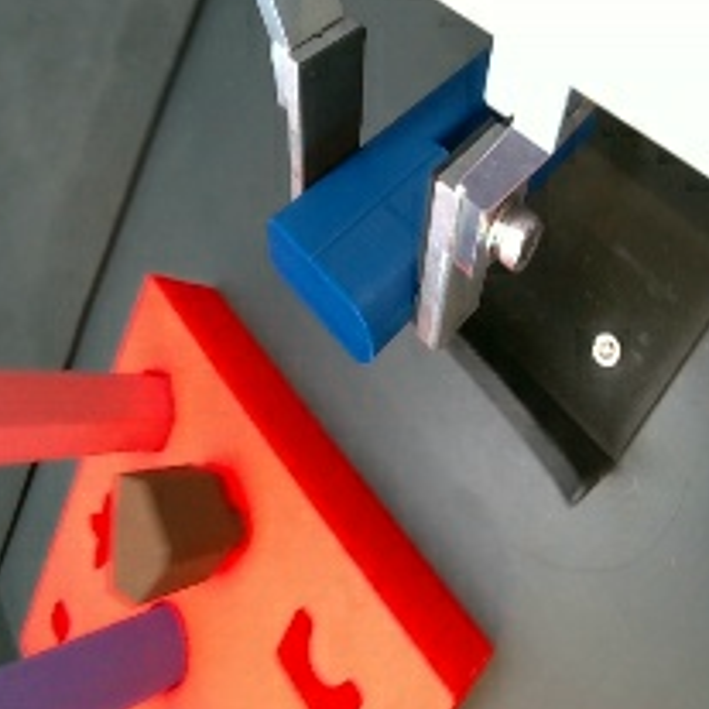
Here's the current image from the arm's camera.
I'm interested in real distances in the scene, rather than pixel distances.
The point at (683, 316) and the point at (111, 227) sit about 0.366 m from each other.
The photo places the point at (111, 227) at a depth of 0.396 m.
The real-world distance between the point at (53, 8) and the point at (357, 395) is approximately 0.277 m.
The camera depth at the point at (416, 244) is 0.142 m.
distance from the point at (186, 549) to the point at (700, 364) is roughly 0.211 m
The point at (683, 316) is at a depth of 0.202 m.
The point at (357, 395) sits 0.285 m from the camera.
